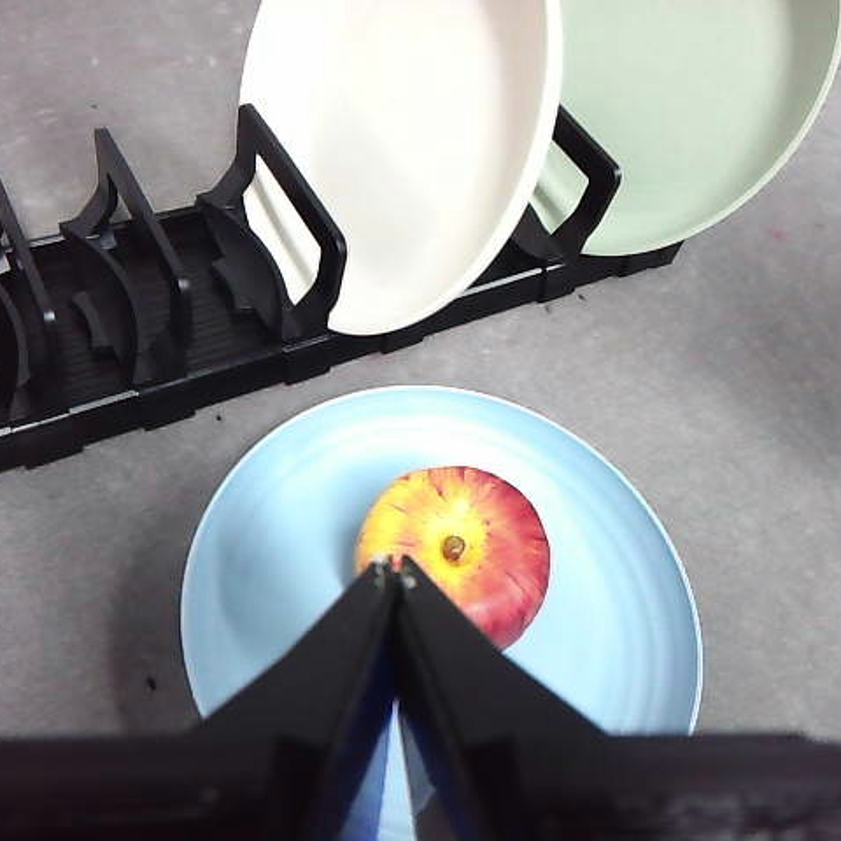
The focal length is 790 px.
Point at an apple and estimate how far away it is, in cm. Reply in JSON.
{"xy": [468, 526], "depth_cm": 30.7}
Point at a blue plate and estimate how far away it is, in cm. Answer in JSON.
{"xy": [612, 640], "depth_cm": 32.6}
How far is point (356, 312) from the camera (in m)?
0.372
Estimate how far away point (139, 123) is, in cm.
48.5
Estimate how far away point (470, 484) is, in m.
0.318
